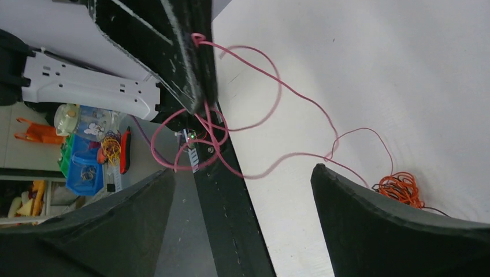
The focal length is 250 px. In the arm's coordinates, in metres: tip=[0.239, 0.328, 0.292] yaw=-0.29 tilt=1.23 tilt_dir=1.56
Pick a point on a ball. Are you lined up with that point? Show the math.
Ball: at (401, 187)
Going straight down, the gripper lands at: (360, 189)
Offset right in the picture ~ 0.054 m
Offset up in the picture ~ 0.000 m
Picture right, in the arm's axes = (cos(yaw), sin(yaw)) = (cos(-0.29), sin(-0.29)) = (0.958, -0.286)
Picture up, in the arm's axes = (-sin(yaw), cos(yaw)) = (0.286, 0.958)
Move = offset right * picture right + offset up * picture up = 0.054 * (0.958, -0.286) + 0.000 * (0.286, 0.958) = (0.052, -0.015) m
Target = tip + move = (0.239, 0.328) + (0.052, -0.015) = (0.291, 0.313) m
Length of the move = sqrt(0.052**2 + (-0.015)**2) = 0.054 m
Lined up (within 0.02 m)? 0.054 >= 0.02, so no
